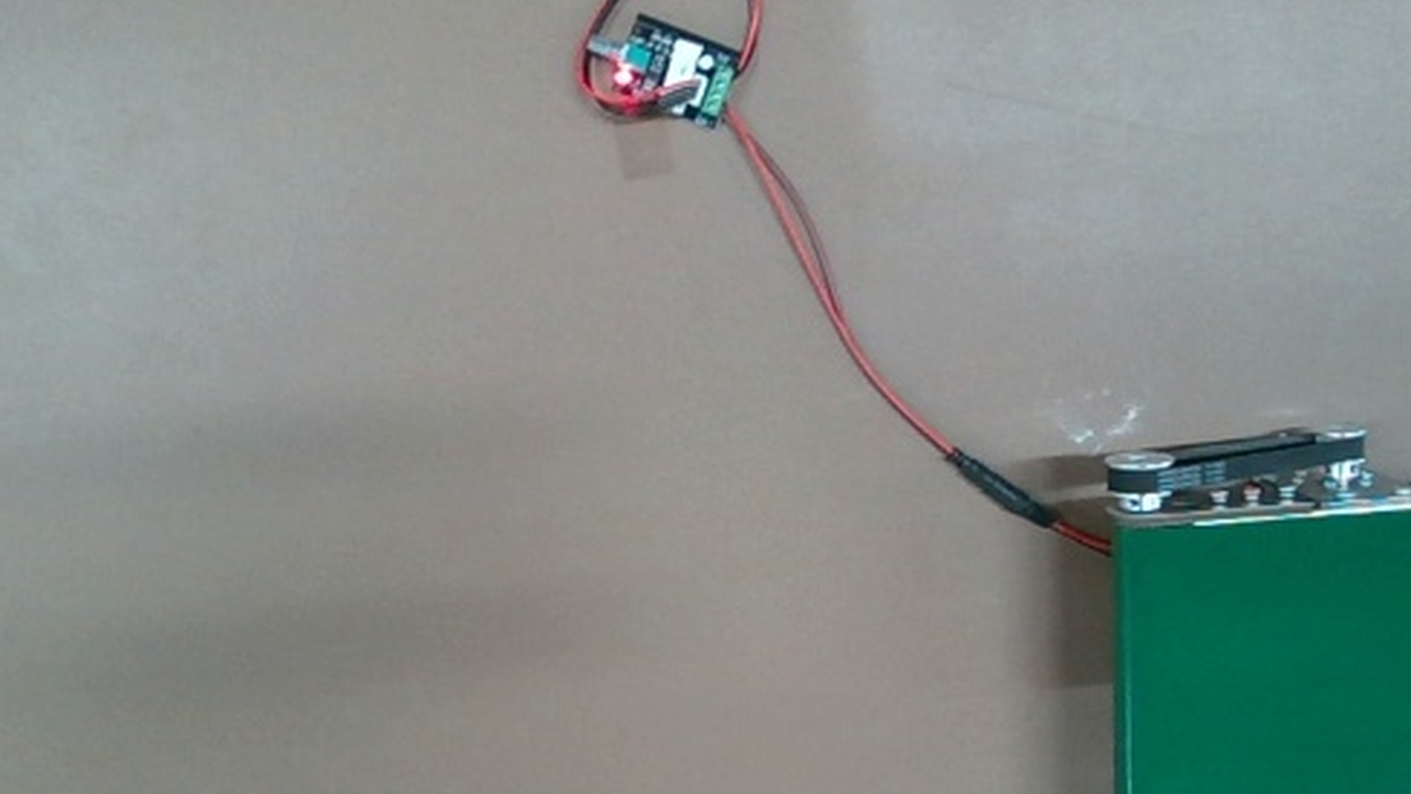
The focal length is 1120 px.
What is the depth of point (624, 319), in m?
0.522
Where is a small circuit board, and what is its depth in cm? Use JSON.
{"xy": [670, 62], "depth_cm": 49.1}
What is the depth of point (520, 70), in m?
0.499
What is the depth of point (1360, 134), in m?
0.501
